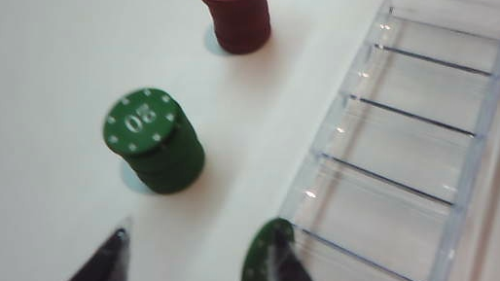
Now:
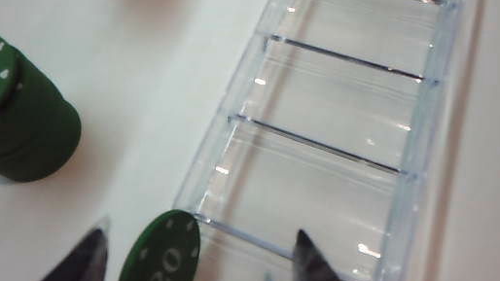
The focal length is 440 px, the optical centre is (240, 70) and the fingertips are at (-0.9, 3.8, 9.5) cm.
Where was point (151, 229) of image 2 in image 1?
[266, 227]
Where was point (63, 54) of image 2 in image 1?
[191, 103]
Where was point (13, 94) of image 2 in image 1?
[174, 131]
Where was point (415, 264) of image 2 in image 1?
[461, 276]
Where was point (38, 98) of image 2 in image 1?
[185, 135]
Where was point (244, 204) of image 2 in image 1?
[327, 221]
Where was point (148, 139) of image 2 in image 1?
[254, 168]
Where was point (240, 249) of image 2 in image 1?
[323, 254]
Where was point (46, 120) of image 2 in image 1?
[188, 150]
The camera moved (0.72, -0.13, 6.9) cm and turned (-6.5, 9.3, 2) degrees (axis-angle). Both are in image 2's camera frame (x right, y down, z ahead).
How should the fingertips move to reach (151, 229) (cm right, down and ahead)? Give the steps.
In image 1: (266, 227)
Lens distortion: small
With the camera's turn undone = (266, 227) rotated by (6.5, -9.3, -2) degrees = (199, 173)
Parallax in y = 173 - 229 = -56 px
Pixels from centre = 173 - 70 = 103 px
Depth = (focal length * move down - pixels from centre * move ahead) / parallax = (440 * (-0.13) - 103 * 6.9) / (-56) = (-57.2 - 710.7) / (-56) = -767.9 / (-56) = 13.7 cm
Right of the camera = (x - centre x) * depth / focal length = (151 - 240) * 13.7 / 440 = -2.8 cm
Down from the camera = (y - centre y) * depth / focal length = (229 - 70) * 13.7 / 440 = 5.0 cm
From the fingertips = (right, down, depth) - fingertips = (-2.8, 5.0, 13.7) - (-0.9, 3.8, 9.5) = (-1.9, 1.2, 4.2) cm
Would closing now pinch that exact spot? no
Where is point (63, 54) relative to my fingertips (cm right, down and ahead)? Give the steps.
In image 1: (191, 103)
Lens distortion: small
With the camera's turn undone = (191, 103) rotated by (6.5, -9.3, -2) degrees = (117, 56)
Parallax in x = 117 - 63 = 54 px
Pixels from centre = 117 - 240 = -123 px
Depth = (focal length * move right - pixels from centre * move ahead) / parallax = (440 * 0.72 - (-123) * 6.9) / 54 = (316.8 - (-848.7)) / 54 = 1165.5 / 54 = 21.6 cm
Right of the camera = (x - centre x) * depth / focal length = (63 - 240) * 21.6 / 440 = -8.7 cm
Down from the camera = (y - centre y) * depth / focal length = (54 - 70) * 21.6 / 440 = -0.8 cm
From the fingertips = (right, down, depth) - fingertips = (-8.7, -0.8, 21.6) - (-0.9, 3.8, 9.5) = (-7.8, -4.6, 12.1) cm
Would closing now pinch that exact spot? no
